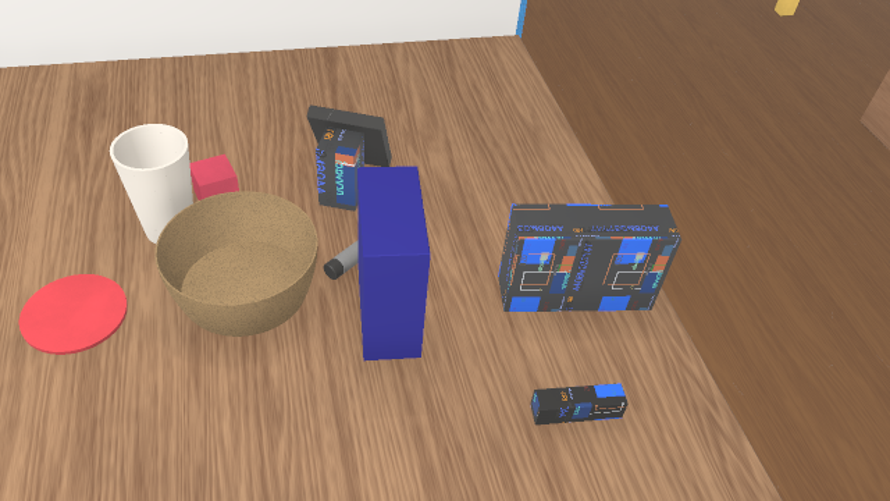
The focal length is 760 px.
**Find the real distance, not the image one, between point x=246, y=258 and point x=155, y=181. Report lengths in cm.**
12 centimeters

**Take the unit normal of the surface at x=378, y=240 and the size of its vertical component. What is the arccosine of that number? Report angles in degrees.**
0°

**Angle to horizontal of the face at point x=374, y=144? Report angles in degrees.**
62°

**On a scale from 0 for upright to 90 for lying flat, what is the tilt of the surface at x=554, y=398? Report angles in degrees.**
90°

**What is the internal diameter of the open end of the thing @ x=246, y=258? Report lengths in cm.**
14 centimeters

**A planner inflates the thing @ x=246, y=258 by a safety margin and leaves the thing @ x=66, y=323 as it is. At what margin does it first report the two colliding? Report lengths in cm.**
4 centimeters

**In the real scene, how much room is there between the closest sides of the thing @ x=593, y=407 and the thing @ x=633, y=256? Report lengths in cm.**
10 centimeters

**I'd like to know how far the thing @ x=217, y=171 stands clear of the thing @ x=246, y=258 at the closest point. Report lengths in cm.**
4 centimeters

